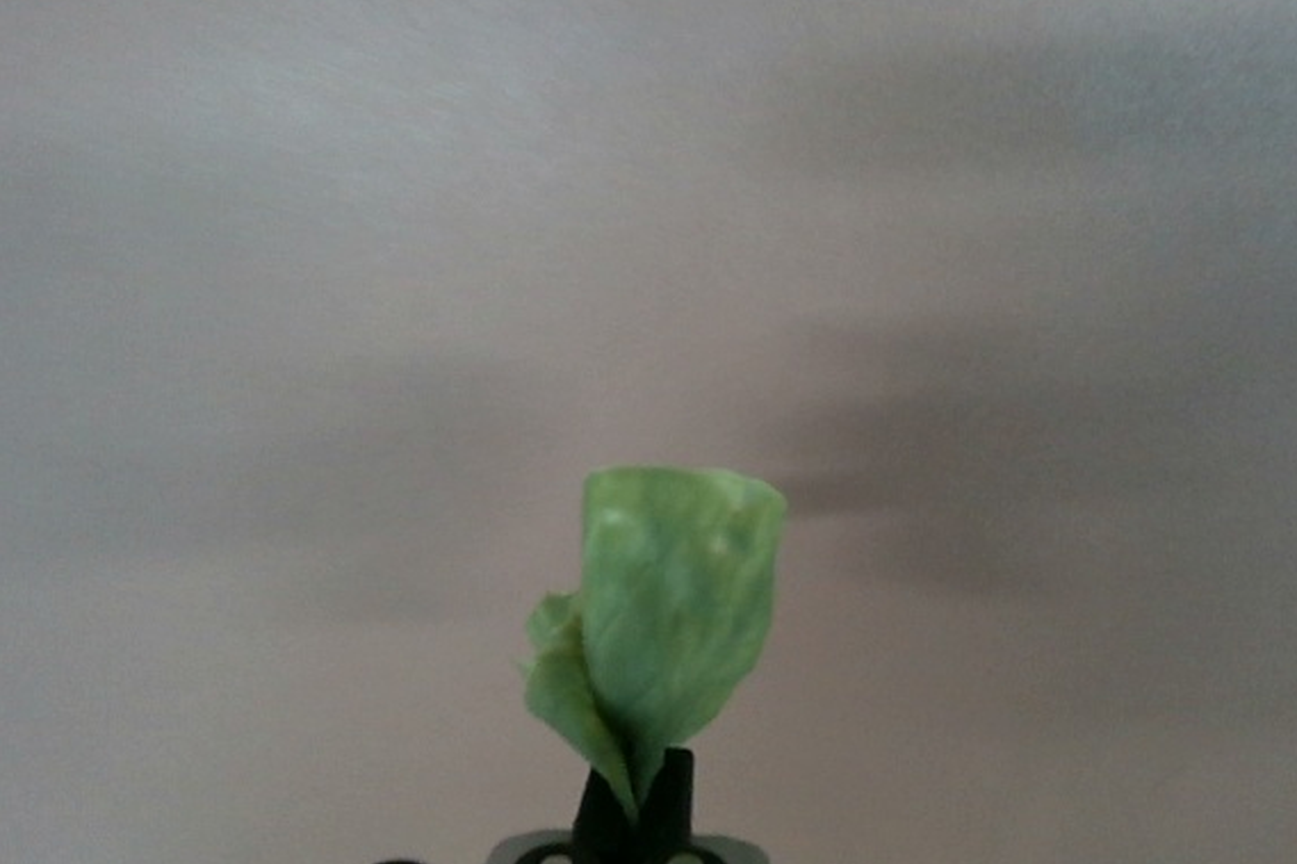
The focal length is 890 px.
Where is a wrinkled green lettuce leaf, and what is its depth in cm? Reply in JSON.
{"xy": [648, 650], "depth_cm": 14.0}
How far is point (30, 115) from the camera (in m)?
0.273
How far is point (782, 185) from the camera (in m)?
0.270
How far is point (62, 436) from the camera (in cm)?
31.6
